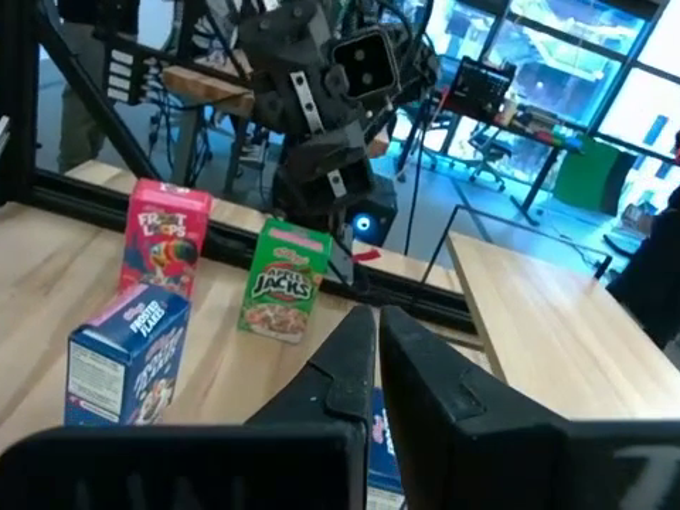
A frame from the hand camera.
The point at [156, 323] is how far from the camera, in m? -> roughly 0.291 meters
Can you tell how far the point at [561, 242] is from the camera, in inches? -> roughly 148.9 inches
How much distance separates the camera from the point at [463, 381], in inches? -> roughly 2.7 inches
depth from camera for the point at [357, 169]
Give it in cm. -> roughly 38.2 centimeters
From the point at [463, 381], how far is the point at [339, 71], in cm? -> roughly 32.8 centimeters
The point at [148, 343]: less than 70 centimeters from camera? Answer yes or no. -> yes
